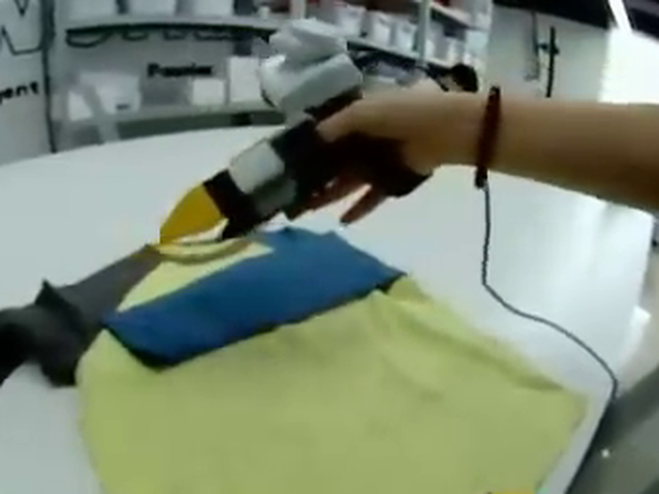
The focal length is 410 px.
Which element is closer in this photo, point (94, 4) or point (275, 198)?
point (275, 198)

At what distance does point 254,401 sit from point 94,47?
275.7 cm

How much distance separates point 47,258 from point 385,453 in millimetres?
420

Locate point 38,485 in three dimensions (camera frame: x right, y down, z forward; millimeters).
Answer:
(-165, 136, 166)

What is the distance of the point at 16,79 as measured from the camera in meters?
1.845

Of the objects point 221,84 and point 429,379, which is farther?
point 221,84

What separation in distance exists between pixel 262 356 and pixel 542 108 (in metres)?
0.296

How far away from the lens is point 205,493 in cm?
19.5

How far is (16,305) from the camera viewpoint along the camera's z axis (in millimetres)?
318

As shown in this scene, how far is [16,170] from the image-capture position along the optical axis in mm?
755

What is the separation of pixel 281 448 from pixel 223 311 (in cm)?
15.1

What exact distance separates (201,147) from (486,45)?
5.088 meters

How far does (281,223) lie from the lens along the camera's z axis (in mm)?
564

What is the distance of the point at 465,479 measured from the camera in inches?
9.14

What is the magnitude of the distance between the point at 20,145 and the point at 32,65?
1.728 feet

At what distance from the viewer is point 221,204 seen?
0.302 m

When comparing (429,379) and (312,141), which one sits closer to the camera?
(312,141)

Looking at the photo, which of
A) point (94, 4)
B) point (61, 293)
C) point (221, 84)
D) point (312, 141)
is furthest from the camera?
point (221, 84)

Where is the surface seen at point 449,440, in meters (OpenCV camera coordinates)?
(0.091, 0.129, 0.261)

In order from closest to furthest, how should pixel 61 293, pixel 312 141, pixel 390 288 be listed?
pixel 312 141 → pixel 61 293 → pixel 390 288

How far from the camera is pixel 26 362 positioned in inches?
9.98

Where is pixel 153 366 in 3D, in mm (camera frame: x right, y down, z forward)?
(-130, 88, 279)

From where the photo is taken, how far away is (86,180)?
0.685m
